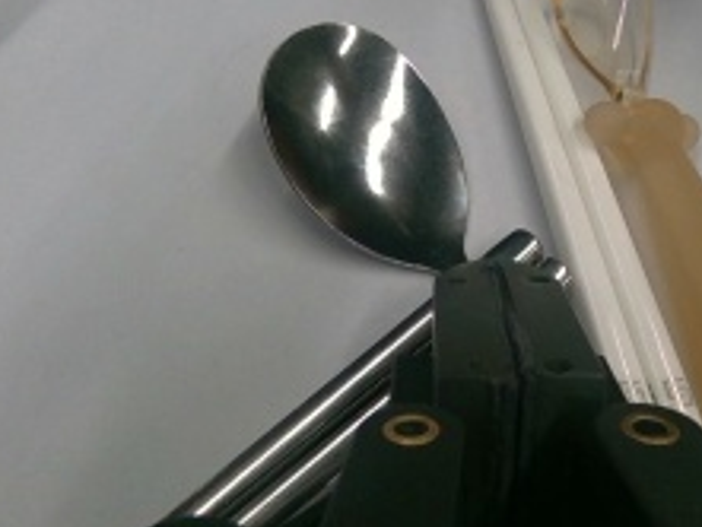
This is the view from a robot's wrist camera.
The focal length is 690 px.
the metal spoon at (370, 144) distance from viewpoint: 13.3 cm
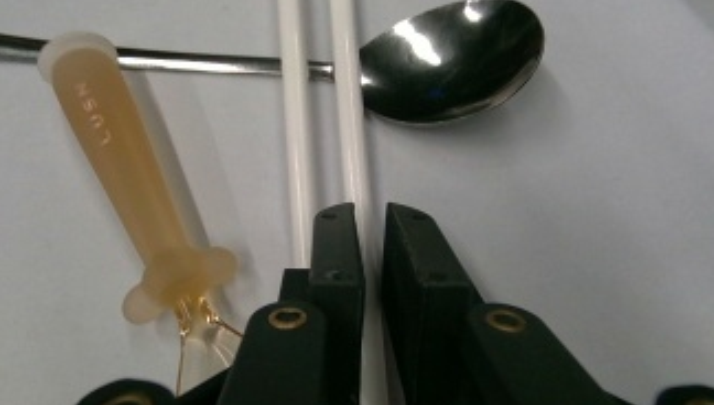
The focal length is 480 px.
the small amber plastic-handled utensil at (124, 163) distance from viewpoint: 11.1 cm
